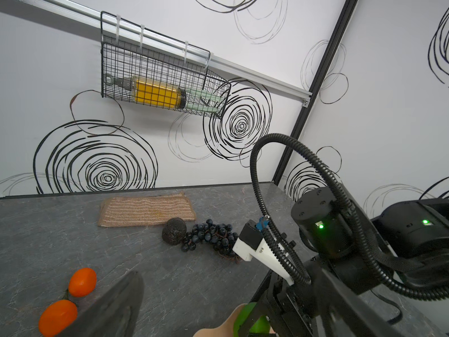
- If the orange at pixel (82, 282) were shoved to the right across the picture, would it head toward the middle or the edge? Return JSON.
- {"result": "the middle"}
- If the image were flipped only top to bottom, which side of the orange at pixel (82, 282) would the green lime be on, left or right? Return JSON.
- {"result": "right"}
- If I widen the canvas only on the side where the green lime lies relative to the gripper, do I extend the left or right edge? Return JSON.
- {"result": "right"}
